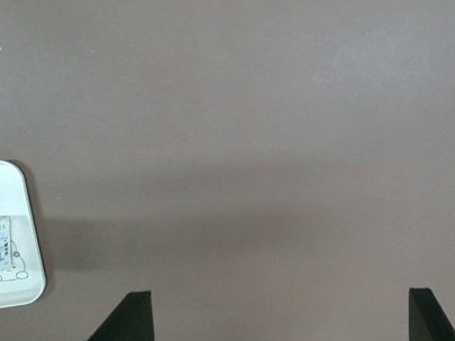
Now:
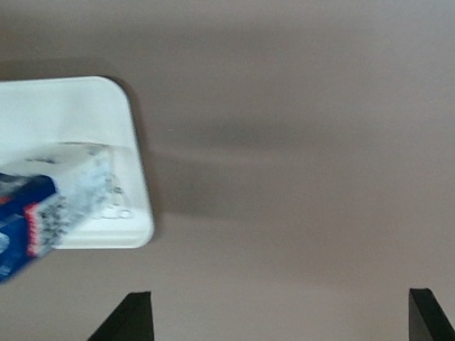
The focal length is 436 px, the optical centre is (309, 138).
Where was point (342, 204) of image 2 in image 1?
[198, 245]
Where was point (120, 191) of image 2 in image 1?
[18, 254]
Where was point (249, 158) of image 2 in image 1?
[122, 214]
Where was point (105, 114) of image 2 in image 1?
[5, 190]
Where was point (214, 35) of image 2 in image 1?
[88, 122]
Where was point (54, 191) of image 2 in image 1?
out of view
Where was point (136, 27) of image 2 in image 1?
[30, 121]
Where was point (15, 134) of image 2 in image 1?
out of view
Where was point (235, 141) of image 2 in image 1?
[109, 202]
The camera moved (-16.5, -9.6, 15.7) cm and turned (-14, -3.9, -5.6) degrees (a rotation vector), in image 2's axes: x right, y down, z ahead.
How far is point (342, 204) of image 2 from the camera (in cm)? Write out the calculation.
In image 1: (198, 245)
Lens distortion: small
With the camera's turn undone = (198, 245) rotated by (14, 3.9, 5.6) degrees = (227, 126)
Parallax in x = 227 - 342 = -115 px
Pixels from centre = 227 - 309 = -82 px
Depth = (focal length × move right - pixels from centre × move ahead) / parallax = (436 × (-16.5) - (-82) × 15.7) / (-115) = (-7194 - (-1287.4)) / (-115) = -5906.6 / (-115) = 51.4 cm
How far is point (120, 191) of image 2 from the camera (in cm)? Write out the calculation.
In image 1: (18, 254)
Lens distortion: small
With the camera's turn undone = (18, 254) rotated by (14, 3.9, 5.6) degrees = (62, 117)
Parallax in y = 117 - 191 = -74 px
Pixels from centre = 117 - 138 = -21 px
Depth = (focal length × move down - pixels from centre × move ahead) / parallax = (436 × (-9.6) - (-21) × 15.7) / (-74) = (-4185.6 - (-329.7)) / (-74) = -3855.9 / (-74) = 52.1 cm
